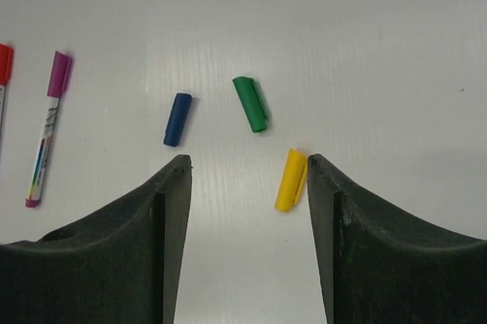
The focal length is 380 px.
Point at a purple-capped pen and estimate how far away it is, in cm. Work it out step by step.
Location: (61, 69)
Endpoints: (32, 206), (64, 55)
Apparent span = sqrt((64 - 32)^2 + (206 - 55)^2) = 154 px
Actual span ≈ 13.7 cm
Distance = focal length * actual span / apparent span = 380 * 13.7 / 154 = 33.8 cm
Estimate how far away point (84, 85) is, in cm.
33.5
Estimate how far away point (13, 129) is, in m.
0.36
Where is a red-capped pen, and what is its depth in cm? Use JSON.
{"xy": [3, 64], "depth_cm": 36.7}
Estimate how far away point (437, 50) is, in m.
0.24
